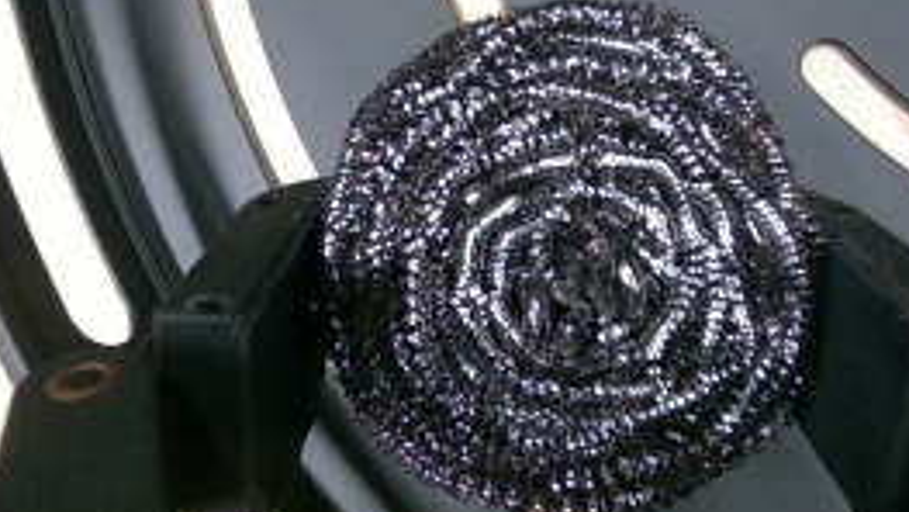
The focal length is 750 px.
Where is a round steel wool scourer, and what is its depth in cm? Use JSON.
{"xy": [575, 236], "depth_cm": 6.7}
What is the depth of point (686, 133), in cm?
6.8
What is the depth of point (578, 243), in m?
0.07
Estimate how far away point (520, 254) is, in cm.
6.8
